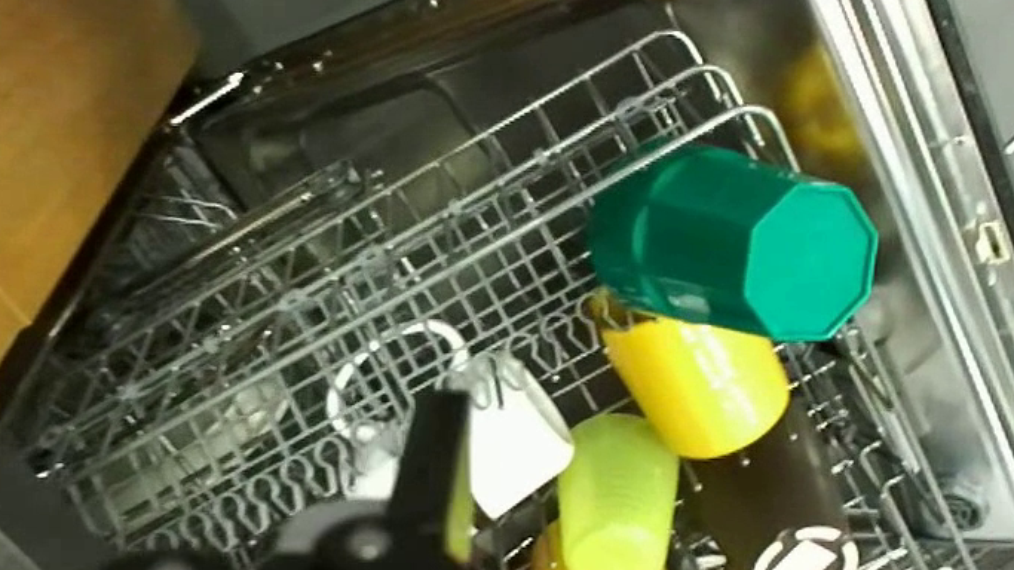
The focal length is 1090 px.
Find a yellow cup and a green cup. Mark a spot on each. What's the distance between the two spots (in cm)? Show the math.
Yellow cup: pixel (707, 382), depth ≈ 59.2 cm
Green cup: pixel (732, 241), depth ≈ 43.6 cm
Difference in the image plane ≈ 6.7 cm
Depth difference = 59.2 − 43.6 = 15.6 cm
Total distance = √(difference in the image plane² + depth difference²) = √(6.7² + 15.6²) = 17.0 cm
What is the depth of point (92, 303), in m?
0.66
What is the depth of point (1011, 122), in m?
1.35
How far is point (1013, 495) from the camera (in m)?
0.82
